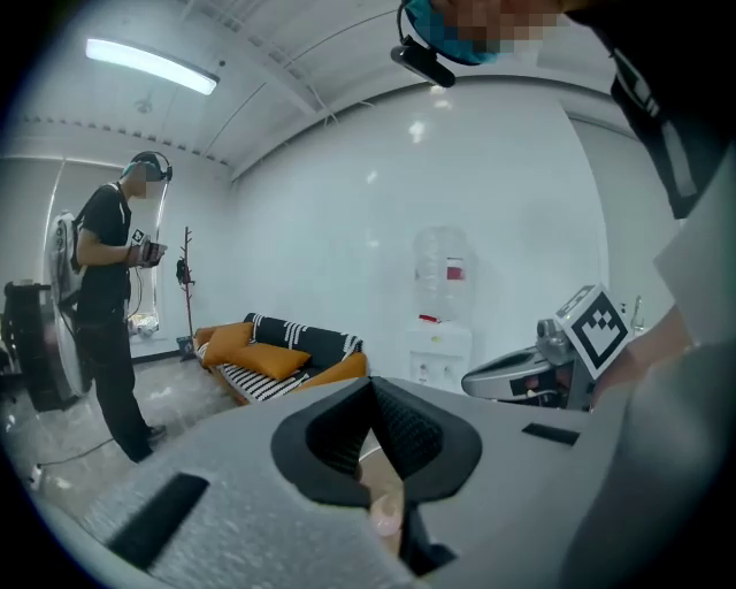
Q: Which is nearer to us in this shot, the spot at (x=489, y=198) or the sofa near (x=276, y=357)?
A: the spot at (x=489, y=198)
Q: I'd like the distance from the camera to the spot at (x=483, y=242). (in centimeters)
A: about 89.1 cm
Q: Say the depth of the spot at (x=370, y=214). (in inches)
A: about 47.3 in
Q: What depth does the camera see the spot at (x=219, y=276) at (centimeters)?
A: about 214.5 cm
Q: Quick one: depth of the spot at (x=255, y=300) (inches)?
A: about 74.6 in
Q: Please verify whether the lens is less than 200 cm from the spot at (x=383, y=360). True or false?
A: true
